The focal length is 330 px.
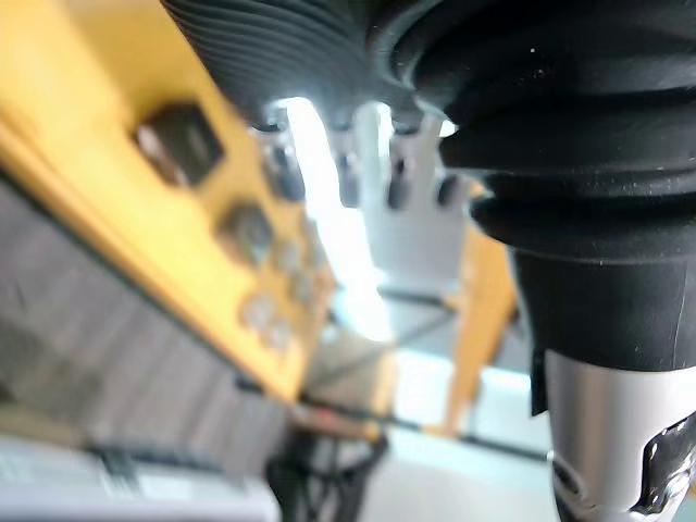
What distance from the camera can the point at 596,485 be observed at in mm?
116

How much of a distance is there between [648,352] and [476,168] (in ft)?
0.254

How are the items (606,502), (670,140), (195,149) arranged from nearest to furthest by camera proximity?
1. (670,140)
2. (606,502)
3. (195,149)

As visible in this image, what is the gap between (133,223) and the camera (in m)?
0.451

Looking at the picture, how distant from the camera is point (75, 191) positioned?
373mm

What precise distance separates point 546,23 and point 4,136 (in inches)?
17.66

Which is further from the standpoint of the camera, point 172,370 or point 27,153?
point 172,370

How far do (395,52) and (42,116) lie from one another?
43.2cm

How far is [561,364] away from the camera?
0.361 ft

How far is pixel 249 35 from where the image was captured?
0.078 m

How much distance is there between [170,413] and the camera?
2.874 feet

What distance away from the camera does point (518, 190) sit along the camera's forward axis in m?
0.070

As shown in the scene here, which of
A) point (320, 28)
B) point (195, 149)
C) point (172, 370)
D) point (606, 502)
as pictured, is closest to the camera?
point (320, 28)

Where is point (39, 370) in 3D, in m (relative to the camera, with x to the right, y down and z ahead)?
(-0.556, 0.172, 0.572)

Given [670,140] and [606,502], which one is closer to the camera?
[670,140]

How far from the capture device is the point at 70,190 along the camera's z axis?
0.368 metres

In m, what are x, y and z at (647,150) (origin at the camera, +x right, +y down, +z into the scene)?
(0.046, -0.019, 0.052)

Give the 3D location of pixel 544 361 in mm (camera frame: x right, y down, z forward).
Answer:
(65, 31, 114)

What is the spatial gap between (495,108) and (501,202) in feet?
0.064

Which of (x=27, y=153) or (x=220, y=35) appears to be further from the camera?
(x=27, y=153)

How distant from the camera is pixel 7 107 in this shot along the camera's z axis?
11.82 inches

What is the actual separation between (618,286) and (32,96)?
1.591ft

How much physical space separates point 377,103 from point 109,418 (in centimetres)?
90.9
